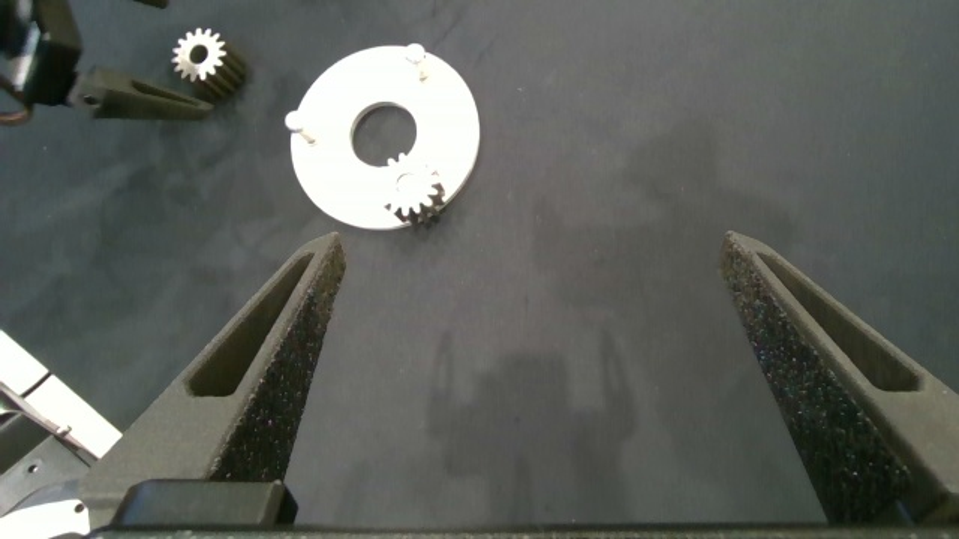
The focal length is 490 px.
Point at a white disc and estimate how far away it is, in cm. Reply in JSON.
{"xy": [375, 80], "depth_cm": 35.3}
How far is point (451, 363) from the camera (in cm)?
32.5
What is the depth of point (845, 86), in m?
0.326
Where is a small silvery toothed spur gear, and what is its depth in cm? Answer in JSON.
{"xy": [207, 62], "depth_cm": 35.6}
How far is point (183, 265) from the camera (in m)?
0.358
